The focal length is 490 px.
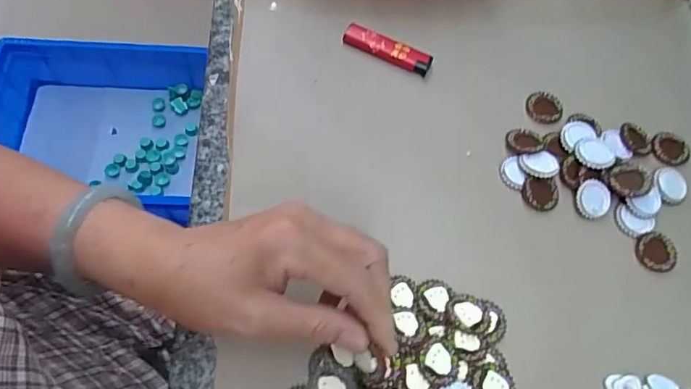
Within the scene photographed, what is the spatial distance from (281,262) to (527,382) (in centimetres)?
27.4

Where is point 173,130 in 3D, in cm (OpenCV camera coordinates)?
(-43.6, -16.3, 121.5)

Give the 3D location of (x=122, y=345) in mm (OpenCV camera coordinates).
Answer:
(-169, 114, 357)

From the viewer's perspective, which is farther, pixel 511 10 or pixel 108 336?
pixel 511 10

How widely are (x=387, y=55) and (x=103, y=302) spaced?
1.012 feet

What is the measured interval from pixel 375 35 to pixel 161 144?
914mm

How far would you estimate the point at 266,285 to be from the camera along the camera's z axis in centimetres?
23.3

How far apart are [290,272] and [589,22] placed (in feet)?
1.249

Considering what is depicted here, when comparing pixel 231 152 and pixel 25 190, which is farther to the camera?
pixel 231 152

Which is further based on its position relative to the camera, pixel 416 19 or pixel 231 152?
pixel 416 19

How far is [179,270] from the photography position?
9.29 inches

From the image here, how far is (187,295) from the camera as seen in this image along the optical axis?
23.2 centimetres

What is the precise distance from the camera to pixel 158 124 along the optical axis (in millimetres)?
1222

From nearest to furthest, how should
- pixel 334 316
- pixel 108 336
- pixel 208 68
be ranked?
pixel 334 316
pixel 108 336
pixel 208 68

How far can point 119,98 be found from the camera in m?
1.261

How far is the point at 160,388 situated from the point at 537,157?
1.062 ft

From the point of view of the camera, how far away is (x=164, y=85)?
1252mm

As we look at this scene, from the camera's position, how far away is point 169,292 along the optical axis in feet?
0.774

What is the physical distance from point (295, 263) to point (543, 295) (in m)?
0.277

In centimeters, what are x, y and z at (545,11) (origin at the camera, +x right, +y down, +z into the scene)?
(18.0, -16.5, 44.8)

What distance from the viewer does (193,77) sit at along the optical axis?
4.013ft

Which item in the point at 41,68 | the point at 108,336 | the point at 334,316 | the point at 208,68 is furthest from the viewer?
the point at 41,68

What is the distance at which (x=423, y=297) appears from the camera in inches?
12.40
